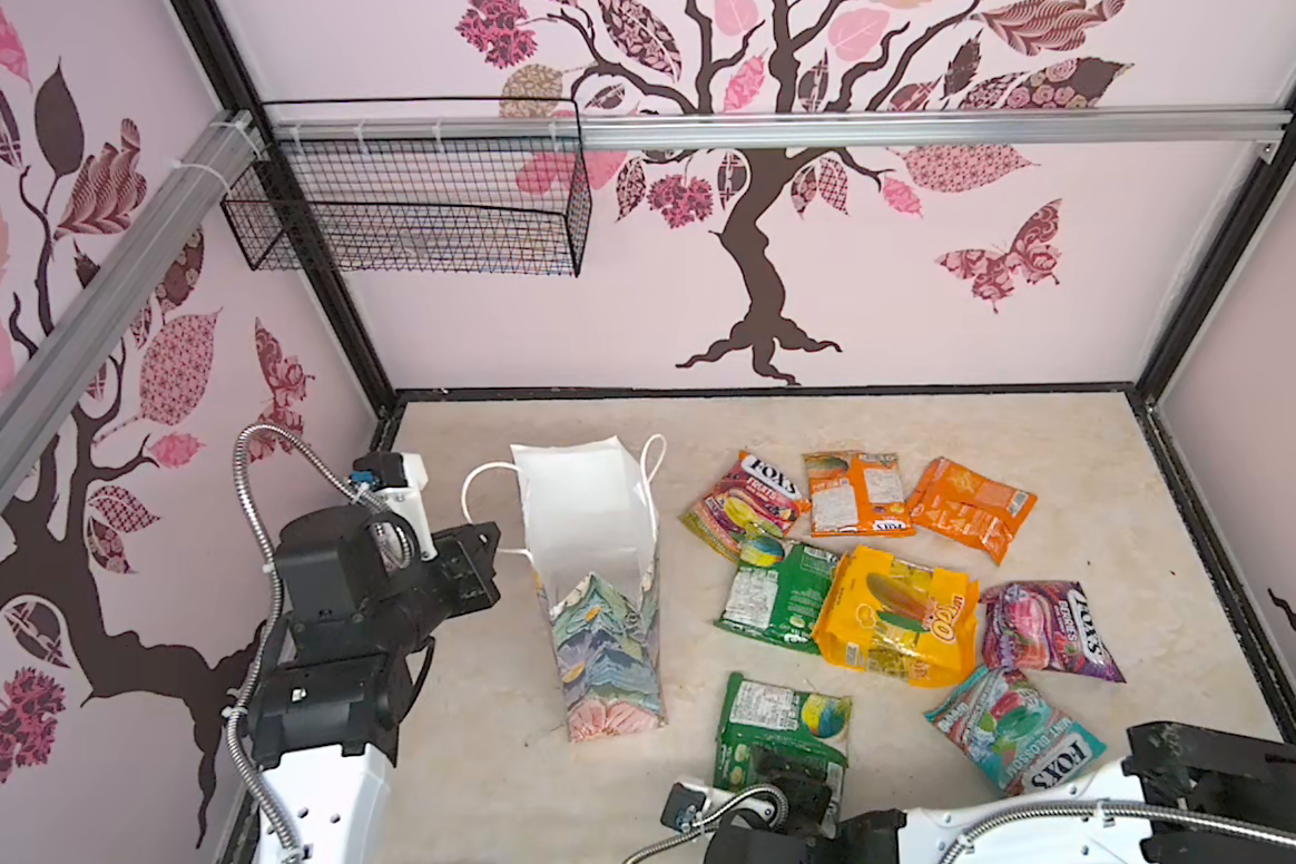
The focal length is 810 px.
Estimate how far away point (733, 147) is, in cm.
98.5
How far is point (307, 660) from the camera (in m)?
0.535
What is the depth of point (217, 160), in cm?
82.2
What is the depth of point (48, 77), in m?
0.660
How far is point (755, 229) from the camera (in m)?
1.081
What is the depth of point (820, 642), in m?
0.936
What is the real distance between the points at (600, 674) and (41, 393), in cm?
51.9
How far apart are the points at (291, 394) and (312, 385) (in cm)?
4.7
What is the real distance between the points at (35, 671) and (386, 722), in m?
0.373
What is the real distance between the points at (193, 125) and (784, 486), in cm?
77.4
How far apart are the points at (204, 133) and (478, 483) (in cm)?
51.7
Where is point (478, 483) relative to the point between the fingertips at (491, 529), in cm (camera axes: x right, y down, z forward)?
-0.1, -4.3, -3.7
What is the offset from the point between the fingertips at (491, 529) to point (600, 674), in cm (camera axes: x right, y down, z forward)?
8.7, 15.3, 7.9
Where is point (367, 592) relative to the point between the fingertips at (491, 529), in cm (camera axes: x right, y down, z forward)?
-2.5, 2.8, -19.4
